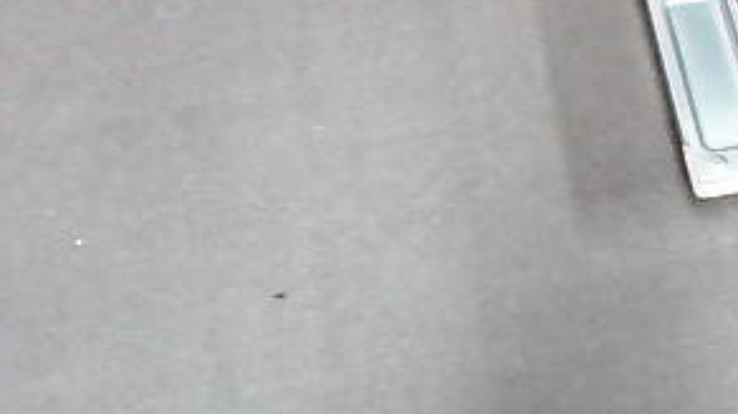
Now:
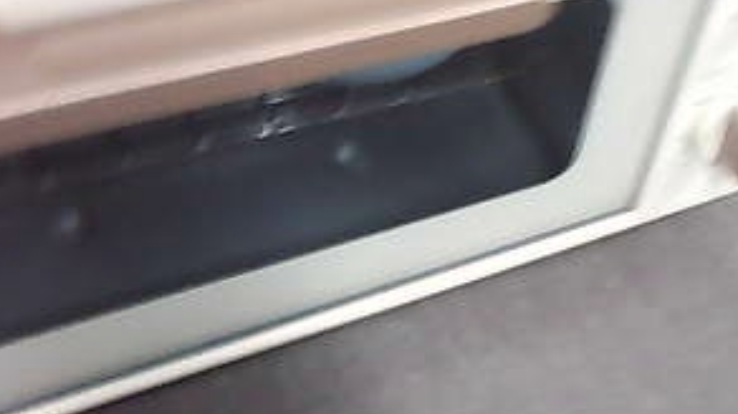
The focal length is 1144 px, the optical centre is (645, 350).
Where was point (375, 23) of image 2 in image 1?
out of view
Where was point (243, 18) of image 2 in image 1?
out of view
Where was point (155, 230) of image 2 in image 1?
out of view
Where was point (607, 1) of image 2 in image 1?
out of view
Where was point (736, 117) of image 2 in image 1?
out of view
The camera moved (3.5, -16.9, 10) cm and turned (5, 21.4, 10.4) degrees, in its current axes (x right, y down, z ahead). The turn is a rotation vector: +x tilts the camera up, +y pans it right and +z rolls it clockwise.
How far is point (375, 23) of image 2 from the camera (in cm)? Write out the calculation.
Same point in image 1: out of view, so can't triangulate
Depth ≈ 27.0 cm
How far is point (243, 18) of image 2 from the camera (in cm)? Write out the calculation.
Same point in image 1: out of view, so can't triangulate
Depth ≈ 26.0 cm
